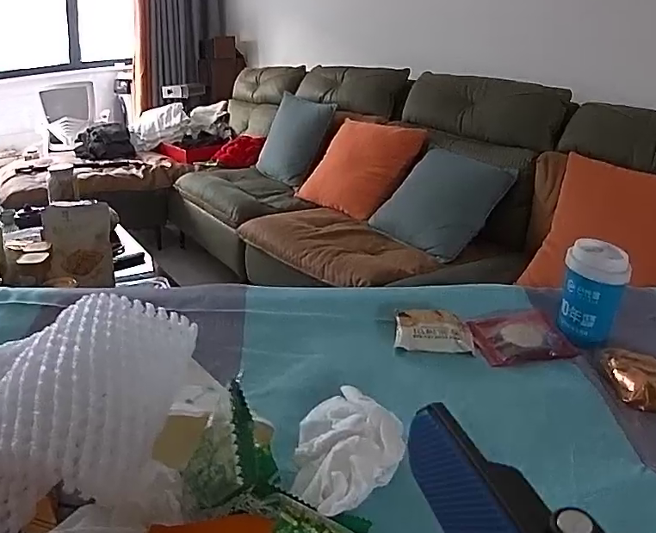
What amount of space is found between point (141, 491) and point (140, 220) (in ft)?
7.56

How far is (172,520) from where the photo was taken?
0.19 metres

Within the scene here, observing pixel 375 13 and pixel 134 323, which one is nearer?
pixel 134 323

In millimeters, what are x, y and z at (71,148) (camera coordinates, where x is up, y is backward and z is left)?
(763, -3001, 1587)

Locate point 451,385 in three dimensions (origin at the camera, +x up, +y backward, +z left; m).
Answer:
(-0.077, -0.340, -0.084)

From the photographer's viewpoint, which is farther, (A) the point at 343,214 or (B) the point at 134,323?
(A) the point at 343,214

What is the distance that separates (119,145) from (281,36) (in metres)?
1.17

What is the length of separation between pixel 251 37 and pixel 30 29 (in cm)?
203.5

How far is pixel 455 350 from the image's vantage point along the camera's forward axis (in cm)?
37.7

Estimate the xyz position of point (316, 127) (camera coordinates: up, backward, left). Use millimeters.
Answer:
(568, -2129, 34)

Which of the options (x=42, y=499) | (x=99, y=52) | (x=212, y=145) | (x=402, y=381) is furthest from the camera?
(x=99, y=52)

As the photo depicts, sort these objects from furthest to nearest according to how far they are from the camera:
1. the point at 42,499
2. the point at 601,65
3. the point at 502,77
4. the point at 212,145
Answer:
the point at 212,145, the point at 502,77, the point at 601,65, the point at 42,499

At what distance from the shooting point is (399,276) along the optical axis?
1.33 m

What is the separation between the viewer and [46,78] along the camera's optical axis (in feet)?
12.67

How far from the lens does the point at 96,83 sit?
377.2 centimetres

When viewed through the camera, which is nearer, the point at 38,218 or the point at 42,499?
the point at 42,499

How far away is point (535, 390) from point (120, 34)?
15.485 feet

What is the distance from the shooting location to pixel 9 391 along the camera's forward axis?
7.49 inches

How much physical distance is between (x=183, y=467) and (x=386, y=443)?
0.10 m

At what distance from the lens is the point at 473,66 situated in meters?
1.87

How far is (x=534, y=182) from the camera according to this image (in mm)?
1444

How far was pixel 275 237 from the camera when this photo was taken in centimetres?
161.1

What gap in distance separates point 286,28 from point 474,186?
6.304 feet
